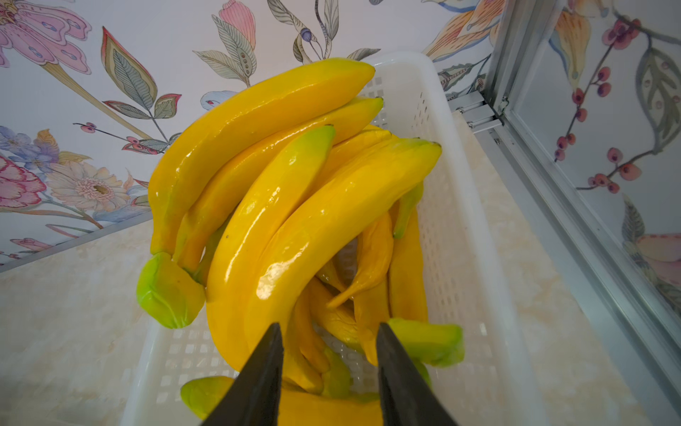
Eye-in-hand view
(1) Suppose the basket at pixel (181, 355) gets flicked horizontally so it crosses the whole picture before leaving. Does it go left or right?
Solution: right
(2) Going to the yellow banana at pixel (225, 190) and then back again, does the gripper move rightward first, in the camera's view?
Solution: no
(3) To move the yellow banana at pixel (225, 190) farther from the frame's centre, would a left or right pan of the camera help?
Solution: right
